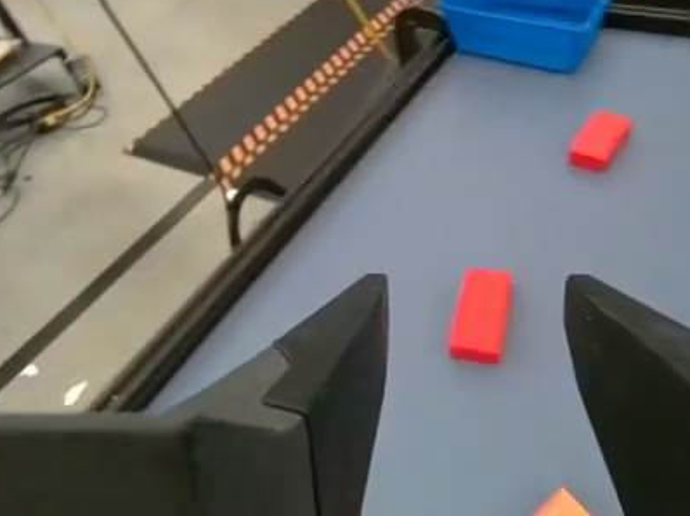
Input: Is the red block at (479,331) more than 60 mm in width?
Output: Nope.
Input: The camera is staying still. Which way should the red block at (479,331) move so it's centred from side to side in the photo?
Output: left
